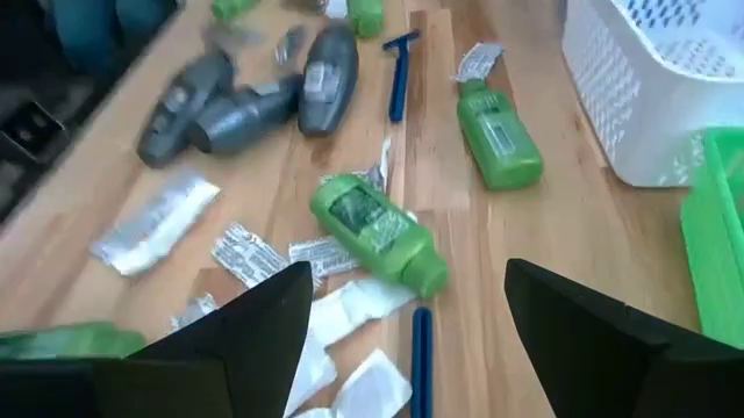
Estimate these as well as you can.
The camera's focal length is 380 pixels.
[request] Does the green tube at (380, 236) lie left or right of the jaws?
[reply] Left.
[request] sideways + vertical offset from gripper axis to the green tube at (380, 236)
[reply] Left by 0.010 m and down by 0.037 m.
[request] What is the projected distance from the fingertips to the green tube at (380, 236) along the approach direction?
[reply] 0.105 m.
